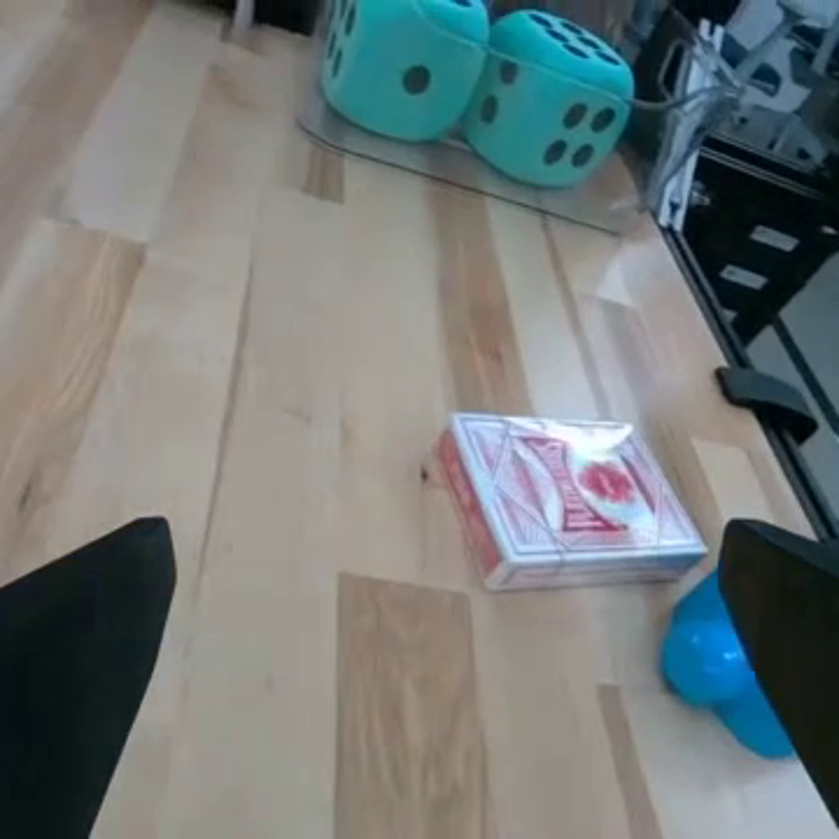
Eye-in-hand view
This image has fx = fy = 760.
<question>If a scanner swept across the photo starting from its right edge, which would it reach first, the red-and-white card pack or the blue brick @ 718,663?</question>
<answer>the blue brick</answer>
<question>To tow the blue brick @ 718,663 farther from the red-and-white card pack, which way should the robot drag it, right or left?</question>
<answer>right</answer>
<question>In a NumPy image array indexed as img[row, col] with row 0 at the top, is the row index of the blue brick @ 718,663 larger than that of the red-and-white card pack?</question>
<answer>yes</answer>
